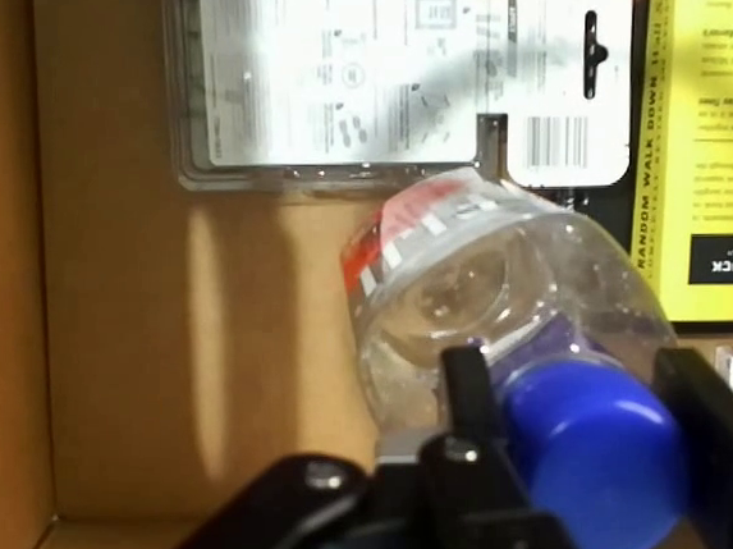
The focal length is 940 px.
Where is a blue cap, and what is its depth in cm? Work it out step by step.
Position in the image: (595, 435)
Endpoints: (523, 369), (669, 533)
Span in the image = √((669 − 523)² + (533 − 369)²) = 220 px
True span ≈ 3.6 cm
Distance = focal length × true span ÷ span in the image = 940 × 3.6 ÷ 220 = 15.4 cm
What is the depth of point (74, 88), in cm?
36.3
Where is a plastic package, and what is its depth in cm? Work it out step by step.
Position in the image: (266, 132)
Endpoints: (167, 53), (474, 58)
Span in the image = √((474 − 167)² + (58 − 53)²) = 307 px
True span ≈ 11.4 cm
Distance = focal length × true span ÷ span in the image = 940 × 11.4 ÷ 307 = 34.9 cm
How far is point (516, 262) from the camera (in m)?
0.196
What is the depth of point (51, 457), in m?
0.393
